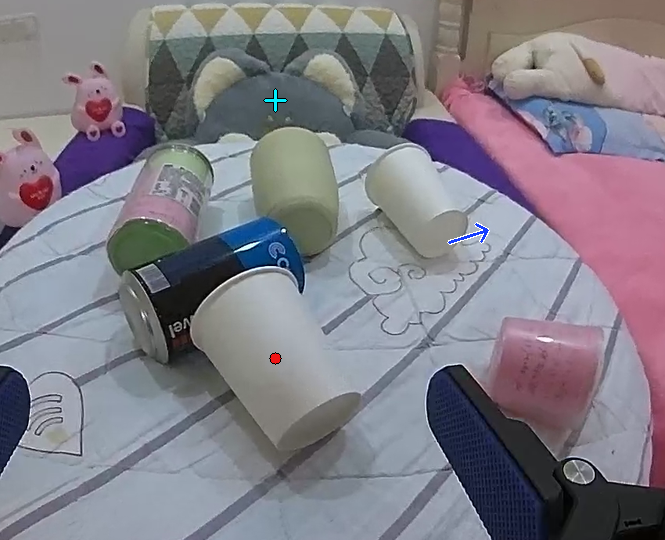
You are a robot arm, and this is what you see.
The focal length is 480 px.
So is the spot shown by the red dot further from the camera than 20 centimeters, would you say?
Yes

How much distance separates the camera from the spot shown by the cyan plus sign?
About 96.6 centimeters

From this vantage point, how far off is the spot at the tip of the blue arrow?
About 45.8 centimeters

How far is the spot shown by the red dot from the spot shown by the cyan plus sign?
About 83.1 centimeters

